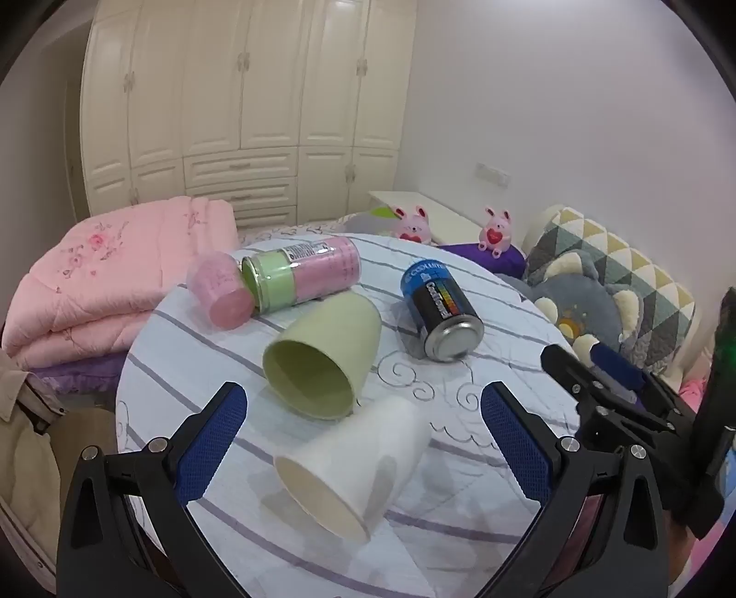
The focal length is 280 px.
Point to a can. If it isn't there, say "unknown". (442, 312)
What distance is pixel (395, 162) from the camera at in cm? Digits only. 203.0
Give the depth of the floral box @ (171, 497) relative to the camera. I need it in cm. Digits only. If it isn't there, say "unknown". unknown
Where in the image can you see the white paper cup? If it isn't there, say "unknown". (357, 465)
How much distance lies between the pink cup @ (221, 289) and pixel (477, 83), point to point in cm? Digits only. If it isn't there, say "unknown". 169.7
